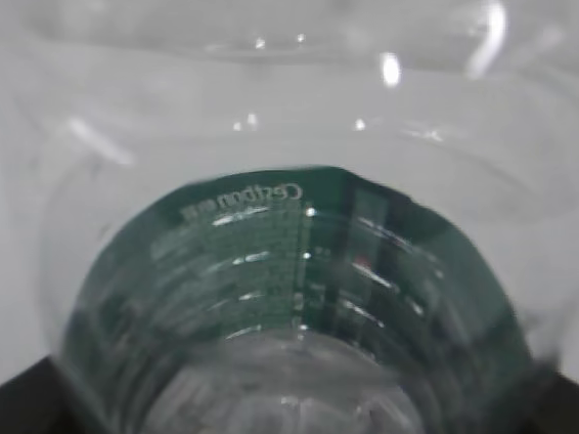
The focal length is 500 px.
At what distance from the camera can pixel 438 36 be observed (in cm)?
35.2

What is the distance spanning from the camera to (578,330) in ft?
0.572

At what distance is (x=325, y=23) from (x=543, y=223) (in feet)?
0.689

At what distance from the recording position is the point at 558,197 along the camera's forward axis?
0.236 metres

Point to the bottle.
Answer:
(292, 275)

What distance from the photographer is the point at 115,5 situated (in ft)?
1.171

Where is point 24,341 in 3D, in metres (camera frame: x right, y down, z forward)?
(-0.084, 0.039, 0.162)

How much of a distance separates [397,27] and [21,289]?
0.289 metres

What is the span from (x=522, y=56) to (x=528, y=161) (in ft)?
0.441

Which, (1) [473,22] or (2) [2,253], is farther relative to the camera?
(1) [473,22]

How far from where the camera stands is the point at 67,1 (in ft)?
1.178

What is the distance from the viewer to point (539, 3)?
33.5 cm

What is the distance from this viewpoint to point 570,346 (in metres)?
0.169

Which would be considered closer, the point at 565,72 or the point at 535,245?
the point at 535,245

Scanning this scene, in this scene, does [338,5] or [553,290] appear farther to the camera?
[338,5]

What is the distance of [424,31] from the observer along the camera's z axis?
351mm

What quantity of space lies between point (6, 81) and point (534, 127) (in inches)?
12.59

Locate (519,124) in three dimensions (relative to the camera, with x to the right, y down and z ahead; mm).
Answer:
(134, -54, 295)
